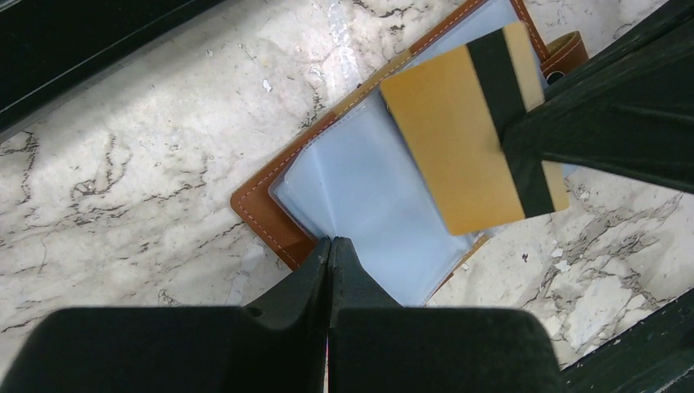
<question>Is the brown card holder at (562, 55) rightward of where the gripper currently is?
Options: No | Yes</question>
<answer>Yes</answer>
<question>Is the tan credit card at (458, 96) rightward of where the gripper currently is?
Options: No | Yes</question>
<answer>Yes</answer>
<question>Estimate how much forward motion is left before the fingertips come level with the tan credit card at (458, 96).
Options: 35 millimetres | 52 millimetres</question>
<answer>35 millimetres</answer>
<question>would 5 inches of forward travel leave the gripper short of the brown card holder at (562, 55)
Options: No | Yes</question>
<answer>No</answer>
